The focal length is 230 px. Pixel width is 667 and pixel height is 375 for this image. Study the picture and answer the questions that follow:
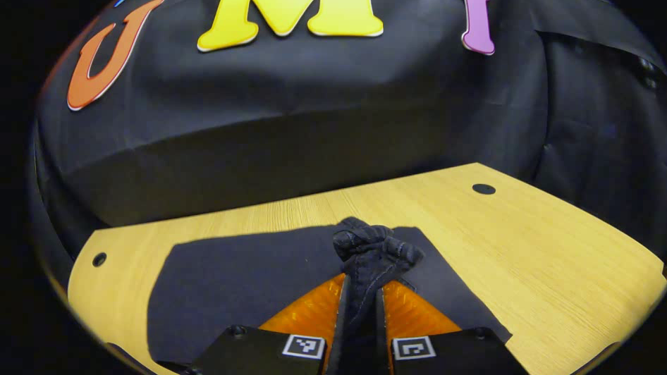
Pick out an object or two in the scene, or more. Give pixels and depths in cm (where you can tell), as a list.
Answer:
- wooden bench (555, 261): 18.8 cm
- dark jeans (238, 282)

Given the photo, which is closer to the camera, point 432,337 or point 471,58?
point 432,337

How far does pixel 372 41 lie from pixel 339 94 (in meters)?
0.14

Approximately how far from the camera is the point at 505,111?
493 millimetres

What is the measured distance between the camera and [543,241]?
0.763ft

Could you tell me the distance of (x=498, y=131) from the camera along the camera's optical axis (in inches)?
20.41

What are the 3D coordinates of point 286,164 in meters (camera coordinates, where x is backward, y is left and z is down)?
(-0.420, 0.090, -0.049)

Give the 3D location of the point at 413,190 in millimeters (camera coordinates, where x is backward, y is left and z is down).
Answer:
(-448, -166, 8)

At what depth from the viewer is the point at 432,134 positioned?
472 mm

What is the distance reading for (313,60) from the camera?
1.104ft

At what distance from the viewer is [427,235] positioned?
30.9cm

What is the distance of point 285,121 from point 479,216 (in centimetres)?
39.2

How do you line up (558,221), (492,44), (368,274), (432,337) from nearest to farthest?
(432,337)
(368,274)
(558,221)
(492,44)

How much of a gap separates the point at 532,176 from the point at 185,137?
1125mm

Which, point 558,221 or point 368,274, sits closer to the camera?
point 368,274

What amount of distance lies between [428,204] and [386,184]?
0.388 feet

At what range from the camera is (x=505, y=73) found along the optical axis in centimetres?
43.0

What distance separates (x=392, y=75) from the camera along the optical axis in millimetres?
377
